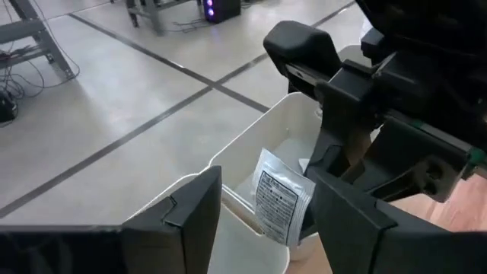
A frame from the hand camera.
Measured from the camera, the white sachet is 10.9 centimetres away.
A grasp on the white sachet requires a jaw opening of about 2.6 centimetres.
